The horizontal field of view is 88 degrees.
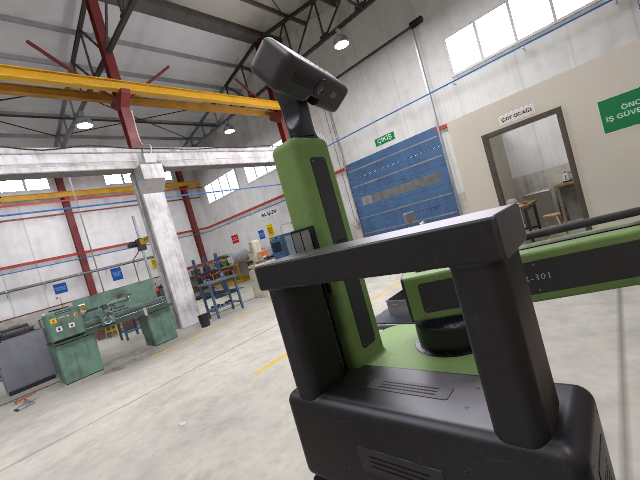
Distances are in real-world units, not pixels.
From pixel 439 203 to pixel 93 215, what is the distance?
1428.2 cm

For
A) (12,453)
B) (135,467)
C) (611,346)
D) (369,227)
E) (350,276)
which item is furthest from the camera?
(369,227)

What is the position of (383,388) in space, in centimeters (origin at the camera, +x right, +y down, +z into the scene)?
(10.7, 25.0, 55.7)

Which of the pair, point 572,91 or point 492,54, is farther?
point 492,54

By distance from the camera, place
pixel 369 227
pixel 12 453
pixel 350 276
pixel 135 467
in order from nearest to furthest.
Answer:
pixel 350 276 < pixel 135 467 < pixel 12 453 < pixel 369 227

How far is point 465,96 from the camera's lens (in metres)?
8.631

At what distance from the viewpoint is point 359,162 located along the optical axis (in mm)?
11053

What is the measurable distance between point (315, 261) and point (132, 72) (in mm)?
13439

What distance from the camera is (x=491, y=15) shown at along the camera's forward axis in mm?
7896

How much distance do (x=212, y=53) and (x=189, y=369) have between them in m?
11.132

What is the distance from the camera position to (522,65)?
25.316 feet

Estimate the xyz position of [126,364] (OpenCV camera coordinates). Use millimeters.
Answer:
(-3459, 2225, 5920)

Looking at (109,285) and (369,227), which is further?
(109,285)

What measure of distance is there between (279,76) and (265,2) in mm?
11629

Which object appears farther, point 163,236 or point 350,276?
point 163,236

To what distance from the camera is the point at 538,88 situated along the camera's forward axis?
4.981m

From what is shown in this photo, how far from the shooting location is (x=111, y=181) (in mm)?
15381

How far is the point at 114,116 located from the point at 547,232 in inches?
604.22

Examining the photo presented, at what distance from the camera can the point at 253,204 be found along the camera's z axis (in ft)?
50.291

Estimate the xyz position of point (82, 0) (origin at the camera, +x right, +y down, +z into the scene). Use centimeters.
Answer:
(-584.0, -588.9, 814.4)

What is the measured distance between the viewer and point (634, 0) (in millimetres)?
6375

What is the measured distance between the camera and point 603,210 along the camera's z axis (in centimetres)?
478.4

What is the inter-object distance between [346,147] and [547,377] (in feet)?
37.650
